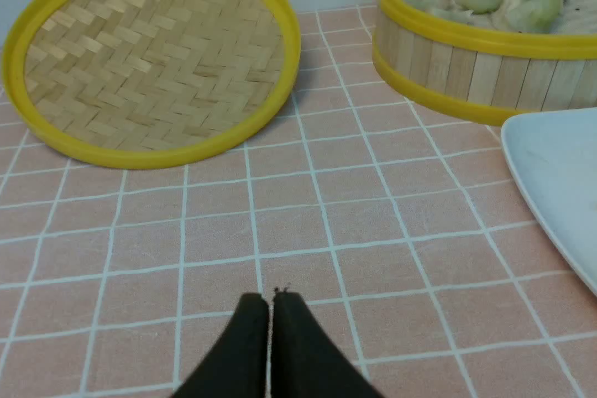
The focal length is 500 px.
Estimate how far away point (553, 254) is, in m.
0.297
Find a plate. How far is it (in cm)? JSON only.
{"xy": [561, 183], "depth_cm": 33.4}
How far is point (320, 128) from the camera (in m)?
0.413
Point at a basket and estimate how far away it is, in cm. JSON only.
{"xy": [483, 75], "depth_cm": 37.6}
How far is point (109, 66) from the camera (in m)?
0.463
